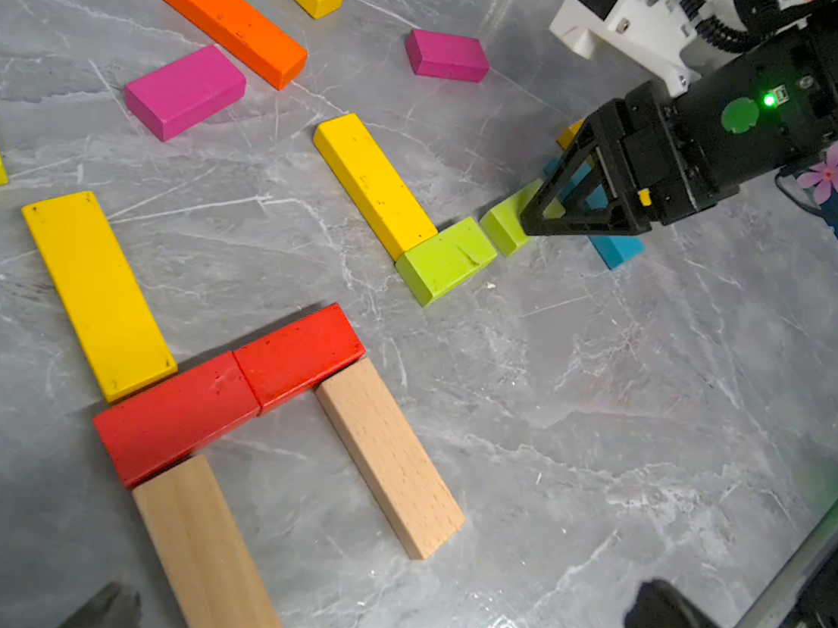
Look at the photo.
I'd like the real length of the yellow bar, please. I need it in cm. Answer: Somewhere around 9.1 centimetres.
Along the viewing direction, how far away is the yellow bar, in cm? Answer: Around 22.1 centimetres.
